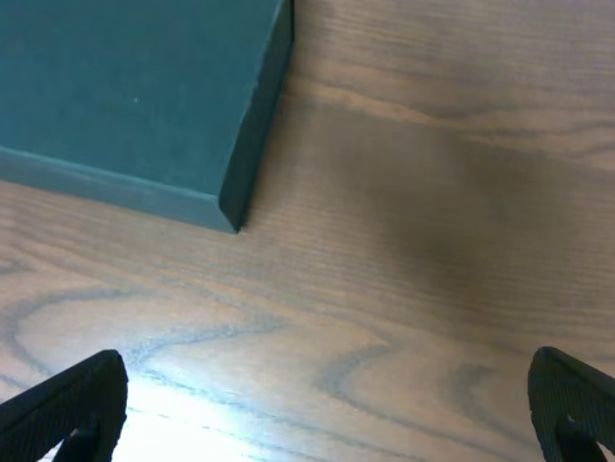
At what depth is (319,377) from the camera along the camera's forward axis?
0.983ft

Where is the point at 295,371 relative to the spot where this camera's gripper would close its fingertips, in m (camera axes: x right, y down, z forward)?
(-0.012, 0.067, 0.206)

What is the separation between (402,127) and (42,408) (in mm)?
321

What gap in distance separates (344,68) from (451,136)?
108 millimetres

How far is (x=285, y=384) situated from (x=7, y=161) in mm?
228

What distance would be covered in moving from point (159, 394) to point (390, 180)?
234 millimetres

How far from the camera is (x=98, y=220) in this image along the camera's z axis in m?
0.322

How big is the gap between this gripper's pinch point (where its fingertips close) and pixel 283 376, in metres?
0.217

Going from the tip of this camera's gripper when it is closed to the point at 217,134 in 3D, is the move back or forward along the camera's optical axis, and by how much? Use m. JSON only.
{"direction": "forward", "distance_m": 0.151}

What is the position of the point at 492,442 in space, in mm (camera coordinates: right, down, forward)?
(133, 152, 293)

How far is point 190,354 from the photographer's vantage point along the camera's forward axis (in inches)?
11.87

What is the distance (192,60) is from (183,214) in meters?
0.102

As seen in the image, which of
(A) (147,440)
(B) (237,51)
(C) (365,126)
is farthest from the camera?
(C) (365,126)

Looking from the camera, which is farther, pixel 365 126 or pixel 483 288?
pixel 365 126

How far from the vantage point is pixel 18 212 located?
1.055 ft

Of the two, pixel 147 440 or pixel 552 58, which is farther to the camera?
pixel 552 58

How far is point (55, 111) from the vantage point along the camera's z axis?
247mm

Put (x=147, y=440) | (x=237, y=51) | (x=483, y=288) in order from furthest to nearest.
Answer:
(x=483, y=288) → (x=147, y=440) → (x=237, y=51)

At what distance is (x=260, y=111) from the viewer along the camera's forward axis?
29.3cm

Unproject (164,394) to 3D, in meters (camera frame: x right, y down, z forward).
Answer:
(-0.100, 0.115, 0.296)

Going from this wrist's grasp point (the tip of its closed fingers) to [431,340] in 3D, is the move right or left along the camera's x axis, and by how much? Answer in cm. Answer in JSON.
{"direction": "right", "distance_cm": 8.9}

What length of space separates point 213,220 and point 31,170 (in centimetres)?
11.4

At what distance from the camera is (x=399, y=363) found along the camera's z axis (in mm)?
303

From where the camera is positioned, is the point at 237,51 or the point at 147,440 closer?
the point at 237,51

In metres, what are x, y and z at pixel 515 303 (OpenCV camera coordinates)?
(0.161, 0.056, 0.315)

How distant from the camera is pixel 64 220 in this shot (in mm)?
321

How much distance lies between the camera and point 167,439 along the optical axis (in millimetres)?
289
